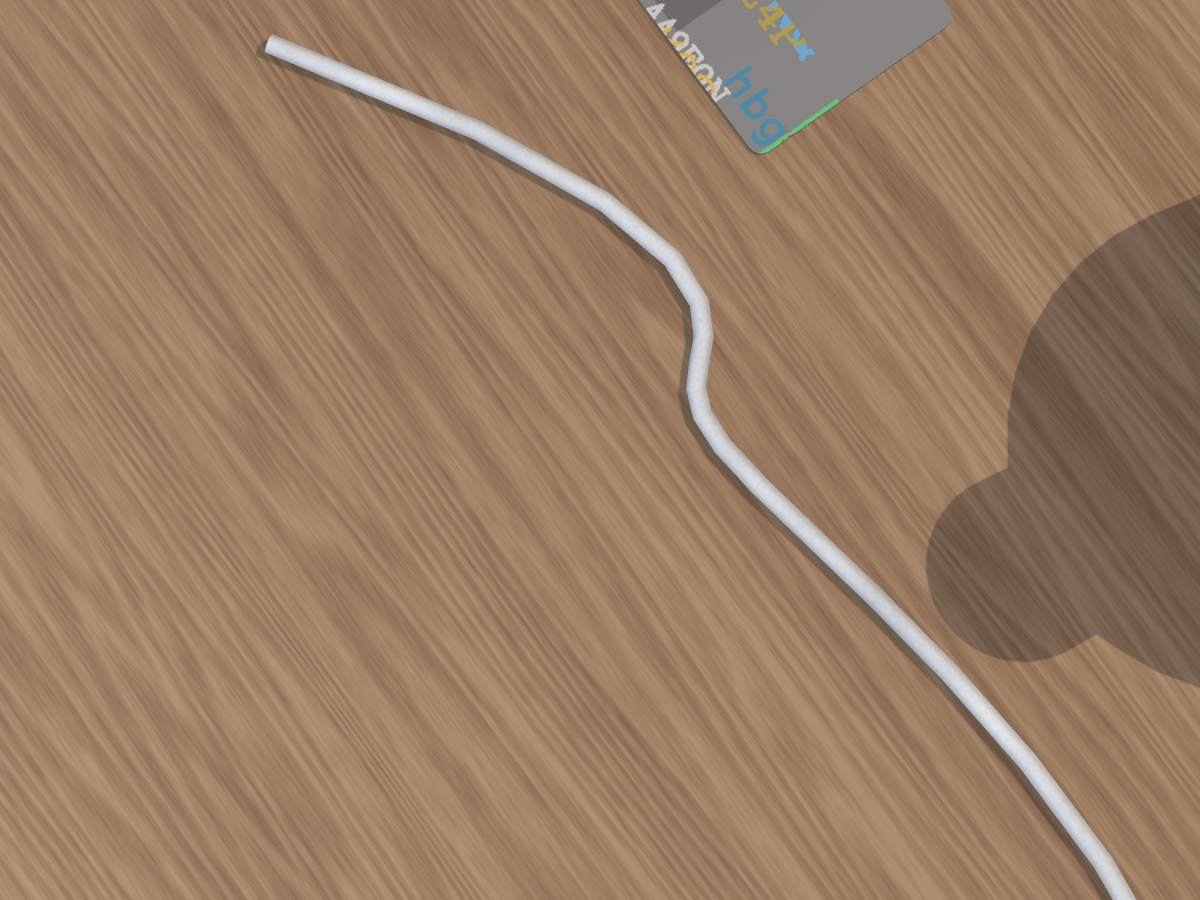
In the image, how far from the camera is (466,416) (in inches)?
26.90

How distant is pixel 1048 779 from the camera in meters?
0.667

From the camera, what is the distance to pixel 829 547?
26.56 inches

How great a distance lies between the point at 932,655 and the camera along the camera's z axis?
2.202ft

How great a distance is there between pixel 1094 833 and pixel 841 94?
0.551 feet

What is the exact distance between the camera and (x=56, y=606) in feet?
2.219

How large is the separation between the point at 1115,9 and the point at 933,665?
0.494 feet

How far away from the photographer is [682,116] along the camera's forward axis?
694 mm

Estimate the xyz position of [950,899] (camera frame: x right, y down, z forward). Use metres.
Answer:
(0.073, 0.094, 0.667)

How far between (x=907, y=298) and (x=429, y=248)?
10.4 centimetres

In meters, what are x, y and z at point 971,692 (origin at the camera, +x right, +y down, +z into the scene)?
(0.078, 0.051, 0.670)

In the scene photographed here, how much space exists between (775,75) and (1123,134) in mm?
77

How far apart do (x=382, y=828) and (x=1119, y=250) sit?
0.660 feet

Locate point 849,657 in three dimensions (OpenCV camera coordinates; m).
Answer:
(0.053, 0.044, 0.675)

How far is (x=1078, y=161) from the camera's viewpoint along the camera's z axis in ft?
2.272

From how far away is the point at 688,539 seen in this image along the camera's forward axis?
26.74 inches

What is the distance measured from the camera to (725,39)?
0.696m

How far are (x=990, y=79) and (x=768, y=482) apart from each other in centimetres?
10.2
